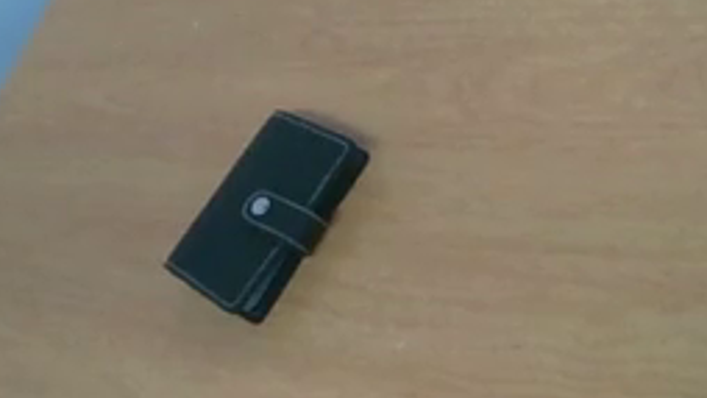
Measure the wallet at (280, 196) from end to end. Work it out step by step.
True size: about 10.3 cm
Opposite edges: (210, 296), (329, 128)
Size in the image = sqrt((329 - 210)^2 + (296 - 128)^2) = 206 px
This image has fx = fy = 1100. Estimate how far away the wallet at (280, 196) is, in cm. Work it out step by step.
Distance from the camera = focal length * true size / size in the image = 1100 * 10.3 / 206 = 55.0 cm
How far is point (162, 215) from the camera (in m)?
0.636
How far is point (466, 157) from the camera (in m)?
0.516
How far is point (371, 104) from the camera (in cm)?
57.7
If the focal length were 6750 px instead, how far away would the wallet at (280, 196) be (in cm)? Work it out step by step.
Distance from the camera = focal length * true size / size in the image = 6750 * 10.3 / 206 = 337.5 cm
